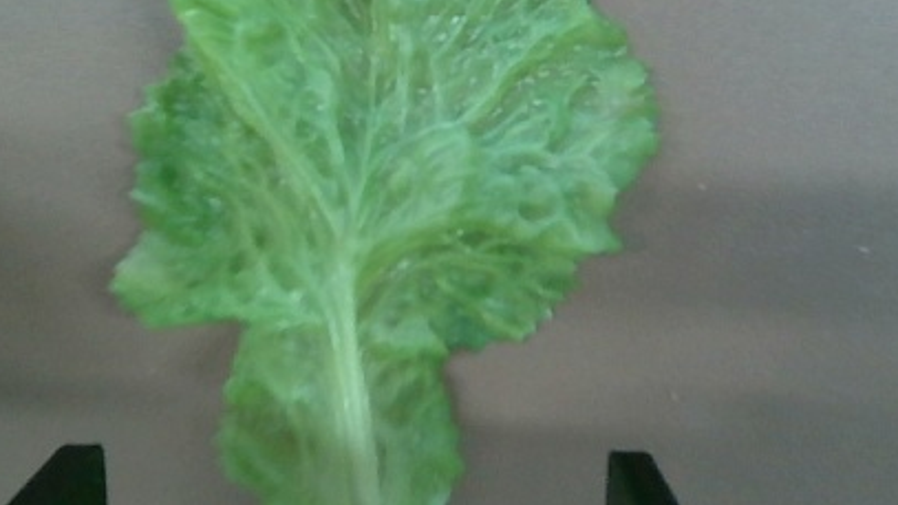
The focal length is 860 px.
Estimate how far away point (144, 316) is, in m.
0.191
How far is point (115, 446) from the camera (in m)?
0.213
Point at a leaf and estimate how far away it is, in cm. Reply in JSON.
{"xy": [382, 212], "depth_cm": 18.5}
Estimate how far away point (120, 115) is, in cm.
20.1
